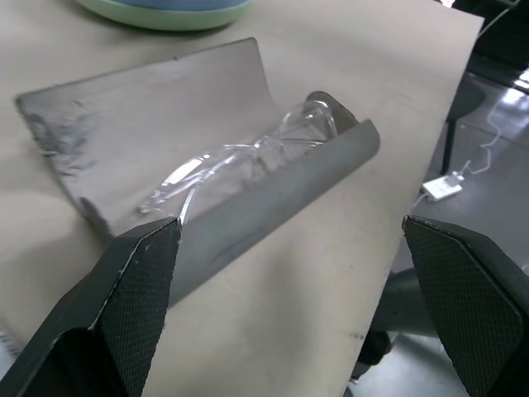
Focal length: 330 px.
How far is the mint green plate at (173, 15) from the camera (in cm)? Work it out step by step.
True span: about 12.1 cm
Endpoints: (100, 15), (240, 15)
Span in pixels = 240 - 100 = 140 px
Distance = focal length * true span / span in pixels = 330 * 12.1 / 140 = 28.5 cm
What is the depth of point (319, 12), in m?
0.400
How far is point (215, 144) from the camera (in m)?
0.202
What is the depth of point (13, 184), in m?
0.158
